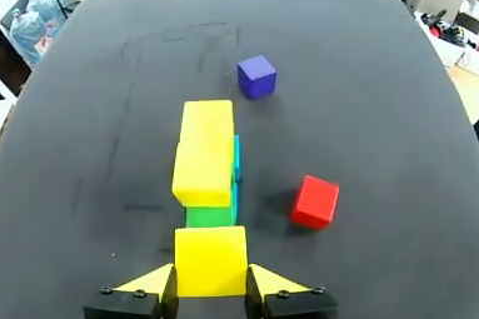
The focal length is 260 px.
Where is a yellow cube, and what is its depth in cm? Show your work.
Pixel: (210, 260)
Endpoints: (175, 263), (246, 261)
Apparent size = √((246 − 175)² + (263 − 261)²) = 71 px
Real size ≈ 2.9 cm
Distance from the camera = focal length × real size ÷ apparent size = 260 × 2.9 ÷ 71 = 10.6 cm
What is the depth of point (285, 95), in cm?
27.2
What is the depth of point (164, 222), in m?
0.23
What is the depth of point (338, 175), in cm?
22.8
